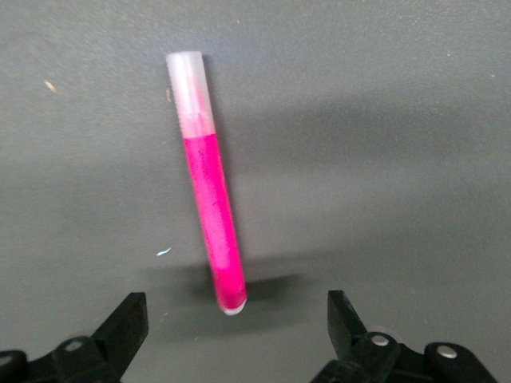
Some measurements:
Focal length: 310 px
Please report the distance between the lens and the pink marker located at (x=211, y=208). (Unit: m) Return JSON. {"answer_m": 0.151}
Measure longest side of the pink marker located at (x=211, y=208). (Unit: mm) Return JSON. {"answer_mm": 136}
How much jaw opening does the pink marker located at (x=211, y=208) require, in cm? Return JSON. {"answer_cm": 1.6}
